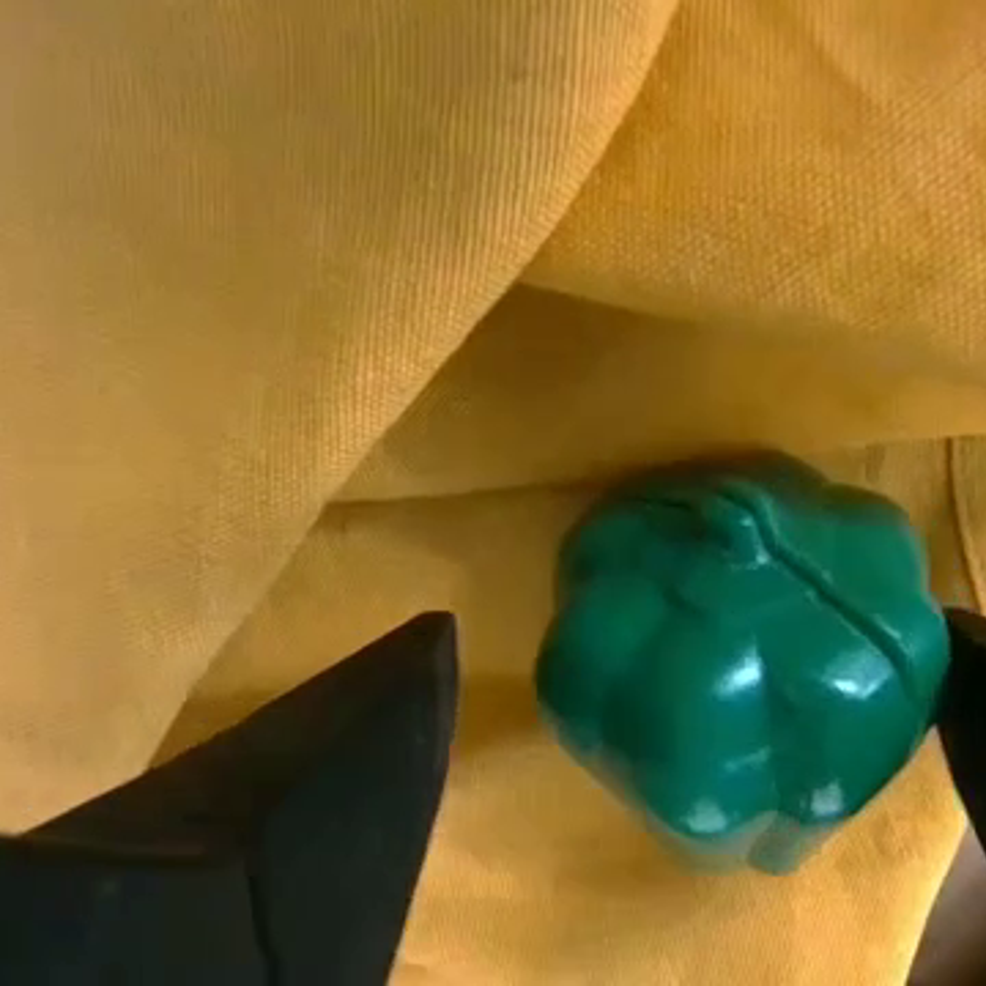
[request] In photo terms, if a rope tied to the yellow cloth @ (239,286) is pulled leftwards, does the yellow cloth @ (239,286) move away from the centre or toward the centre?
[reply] away from the centre
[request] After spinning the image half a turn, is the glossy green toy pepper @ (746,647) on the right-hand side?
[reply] no
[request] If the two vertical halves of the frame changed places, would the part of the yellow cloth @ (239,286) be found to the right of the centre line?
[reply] yes
